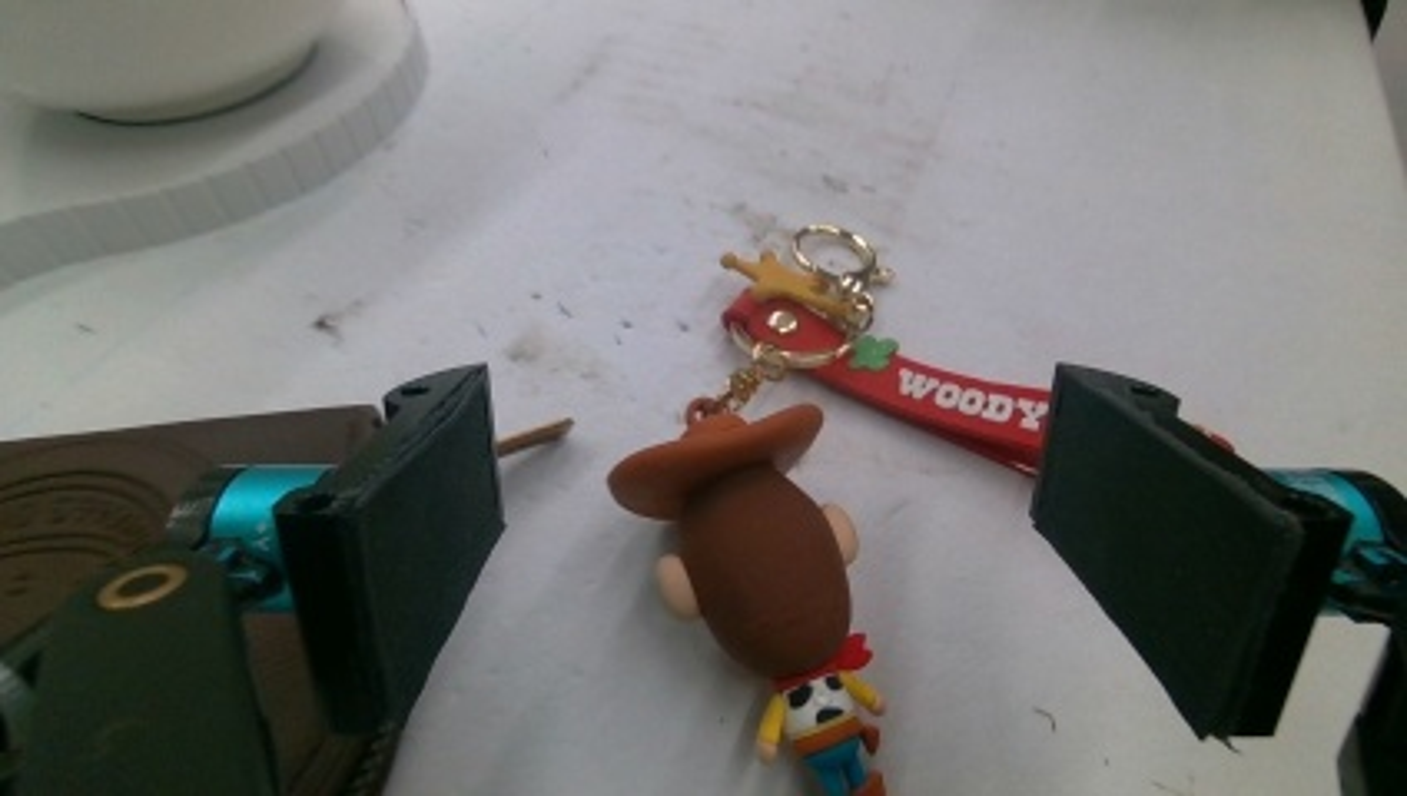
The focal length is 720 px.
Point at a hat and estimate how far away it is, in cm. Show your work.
Pixel: (725, 442)
Endpoints: (615, 500), (818, 411)
Span in pixels = √((818 - 615)² + (500 - 411)²) = 222 px
Actual span ≈ 4.0 cm
Distance = focal length · actual span / span in pixels = 720 · 4.0 / 222 = 13.0 cm
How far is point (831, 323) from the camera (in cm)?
17.4
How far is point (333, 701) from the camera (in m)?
0.07
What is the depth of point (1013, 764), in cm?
12.1
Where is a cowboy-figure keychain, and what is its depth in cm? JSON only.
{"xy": [748, 578], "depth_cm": 11.4}
